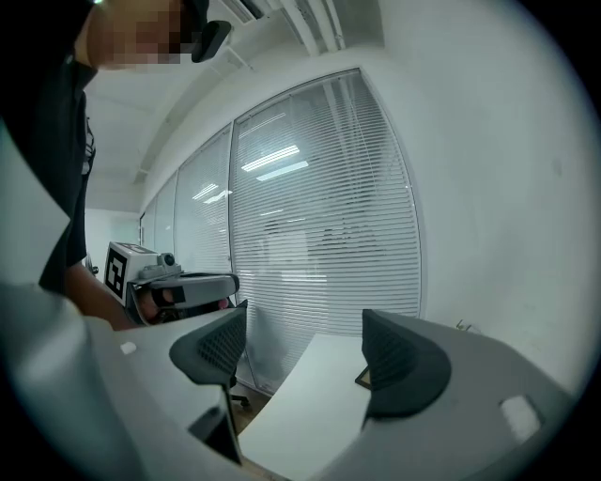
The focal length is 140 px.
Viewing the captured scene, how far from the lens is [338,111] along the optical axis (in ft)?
2.305

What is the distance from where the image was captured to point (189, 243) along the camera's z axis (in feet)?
4.069

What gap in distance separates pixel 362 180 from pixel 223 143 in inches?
49.60

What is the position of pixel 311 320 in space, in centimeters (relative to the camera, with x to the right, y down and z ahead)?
(6.0, 45.9, 72.8)

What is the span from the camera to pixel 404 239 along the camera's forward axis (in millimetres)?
583

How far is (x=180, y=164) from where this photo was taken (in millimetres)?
1444

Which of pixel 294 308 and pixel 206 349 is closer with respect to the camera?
pixel 206 349

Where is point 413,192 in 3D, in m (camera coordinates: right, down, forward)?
(0.552, -0.228, 0.566)

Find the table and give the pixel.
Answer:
(300,405)

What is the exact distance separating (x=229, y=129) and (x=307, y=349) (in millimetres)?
1787

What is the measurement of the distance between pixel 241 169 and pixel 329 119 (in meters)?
0.706

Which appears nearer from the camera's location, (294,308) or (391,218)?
(391,218)

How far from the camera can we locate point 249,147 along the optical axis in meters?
0.954

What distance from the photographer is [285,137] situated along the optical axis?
831 millimetres

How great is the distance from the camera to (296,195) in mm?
790

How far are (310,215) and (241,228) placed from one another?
498mm

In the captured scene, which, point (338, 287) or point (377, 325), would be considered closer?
point (377, 325)

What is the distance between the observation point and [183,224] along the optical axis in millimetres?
1310
